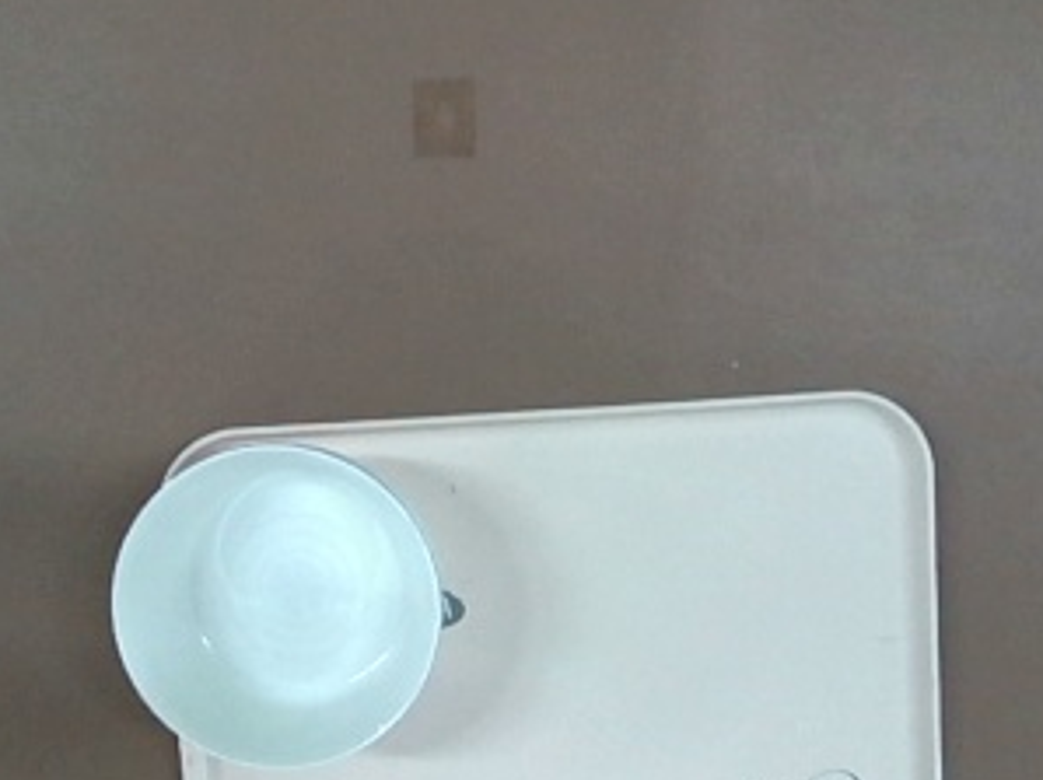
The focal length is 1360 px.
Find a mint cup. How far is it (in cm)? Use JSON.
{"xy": [285, 606], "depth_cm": 53.0}
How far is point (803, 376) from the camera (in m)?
0.538
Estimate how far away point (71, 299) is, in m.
0.535
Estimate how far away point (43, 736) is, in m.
0.555
